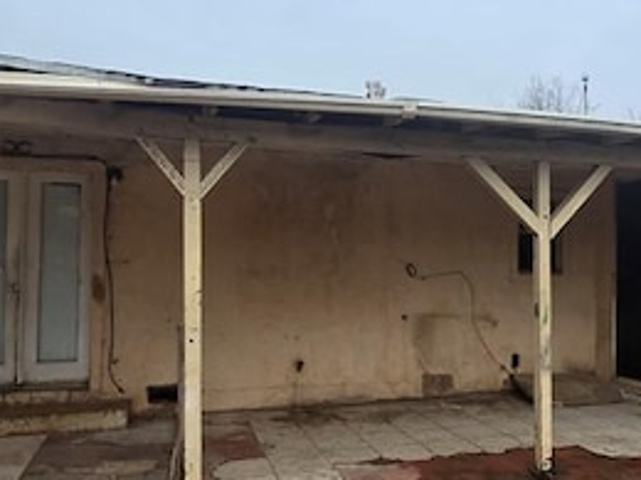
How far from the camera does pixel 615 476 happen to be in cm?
428

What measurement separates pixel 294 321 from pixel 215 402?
106 centimetres

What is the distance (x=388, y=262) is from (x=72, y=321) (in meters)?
3.02

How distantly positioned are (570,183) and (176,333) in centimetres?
457

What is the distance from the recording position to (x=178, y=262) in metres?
6.31

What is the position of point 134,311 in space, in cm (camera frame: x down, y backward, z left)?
(66, -625, 164)

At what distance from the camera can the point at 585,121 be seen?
4.07m

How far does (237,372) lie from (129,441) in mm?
1330

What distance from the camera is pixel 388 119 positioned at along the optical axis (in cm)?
400

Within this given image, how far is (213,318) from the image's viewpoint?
6406mm

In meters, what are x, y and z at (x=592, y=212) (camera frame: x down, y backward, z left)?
(-0.31, -7.28, -3.20)

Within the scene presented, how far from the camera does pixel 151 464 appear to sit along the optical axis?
483 centimetres

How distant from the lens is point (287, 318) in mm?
6615

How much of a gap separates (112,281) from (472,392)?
385 centimetres

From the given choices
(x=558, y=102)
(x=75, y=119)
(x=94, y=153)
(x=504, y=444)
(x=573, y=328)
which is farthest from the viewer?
(x=558, y=102)

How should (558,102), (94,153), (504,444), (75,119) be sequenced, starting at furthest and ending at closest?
1. (558,102)
2. (94,153)
3. (504,444)
4. (75,119)

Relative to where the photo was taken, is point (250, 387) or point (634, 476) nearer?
point (634, 476)

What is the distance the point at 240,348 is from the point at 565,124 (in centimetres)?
383

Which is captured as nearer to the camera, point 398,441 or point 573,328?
point 398,441

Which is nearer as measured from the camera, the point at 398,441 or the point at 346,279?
the point at 398,441

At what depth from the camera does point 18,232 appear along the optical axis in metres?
6.09

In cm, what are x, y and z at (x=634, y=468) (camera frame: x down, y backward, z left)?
(164, -442, -226)

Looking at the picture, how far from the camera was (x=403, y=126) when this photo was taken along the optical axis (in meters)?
4.15
